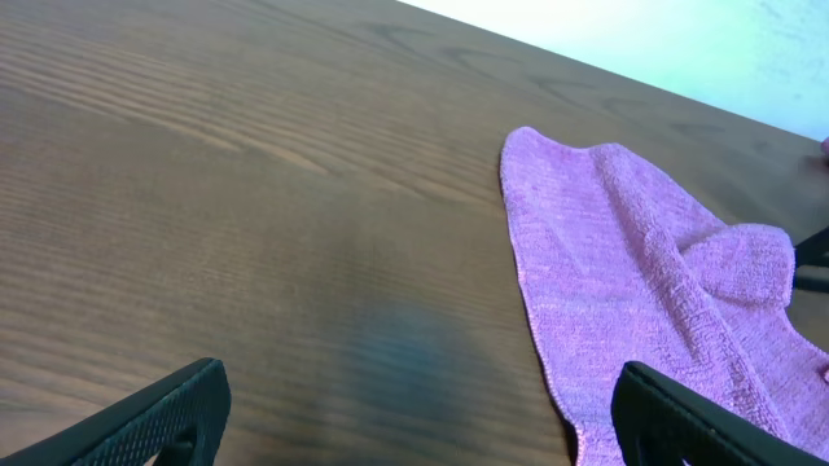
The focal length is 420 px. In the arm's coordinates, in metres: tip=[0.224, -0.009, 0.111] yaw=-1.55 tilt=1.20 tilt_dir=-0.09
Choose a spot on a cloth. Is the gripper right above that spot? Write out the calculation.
Cloth: at (657, 285)
Spot straight below the gripper: below the image
Error right in the image ≈ 0.230 m
Error up in the image ≈ 0.149 m
Image right, in the arm's axes = (cos(yaw), sin(yaw)) = (cos(-1.55), sin(-1.55)) = (0.021, -1.000)
Image up, in the arm's axes = (-sin(yaw), cos(yaw)) = (1.000, 0.021)
Move = error right · image right + error up · image up = 0.230 · (0.021, -1.000) + 0.149 · (1.000, 0.021) = (0.154, -0.227) m
New position = tip + move = (0.224, -0.009) + (0.154, -0.227) = (0.378, -0.236) m
Distance to move = √(0.154² + (-0.227)²) = 0.274 m
Lined up (within 0.02 m)? 0.274 ≥ 0.02, so no
